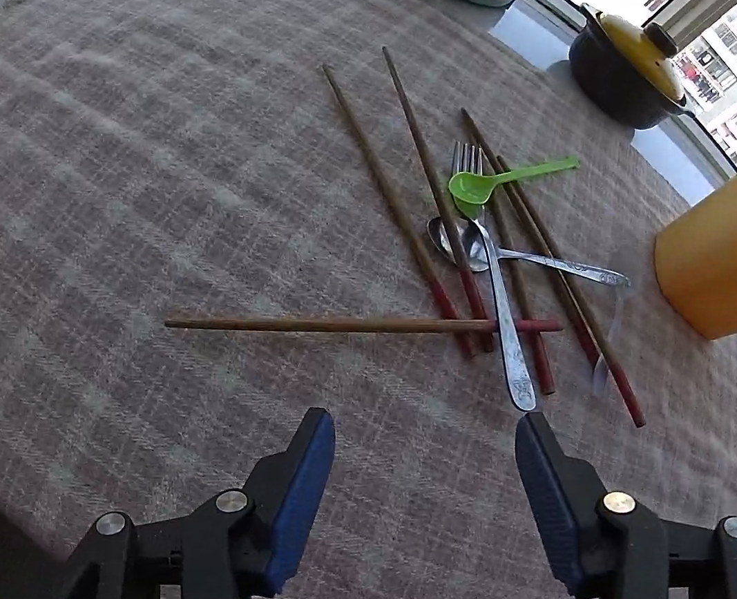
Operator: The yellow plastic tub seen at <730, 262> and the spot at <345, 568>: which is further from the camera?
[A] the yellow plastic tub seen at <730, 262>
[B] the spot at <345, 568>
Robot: A
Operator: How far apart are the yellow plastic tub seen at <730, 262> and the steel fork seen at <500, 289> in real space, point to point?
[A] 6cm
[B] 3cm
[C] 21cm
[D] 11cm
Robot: C
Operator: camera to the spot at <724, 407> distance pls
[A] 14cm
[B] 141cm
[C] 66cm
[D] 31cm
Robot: D
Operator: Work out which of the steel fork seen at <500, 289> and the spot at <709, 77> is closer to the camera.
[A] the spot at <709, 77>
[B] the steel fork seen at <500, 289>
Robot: B
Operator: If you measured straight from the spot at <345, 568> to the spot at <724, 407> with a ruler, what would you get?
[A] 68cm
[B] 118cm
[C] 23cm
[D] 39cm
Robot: D
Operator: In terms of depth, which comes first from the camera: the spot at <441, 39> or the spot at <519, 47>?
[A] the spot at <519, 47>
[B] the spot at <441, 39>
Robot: B
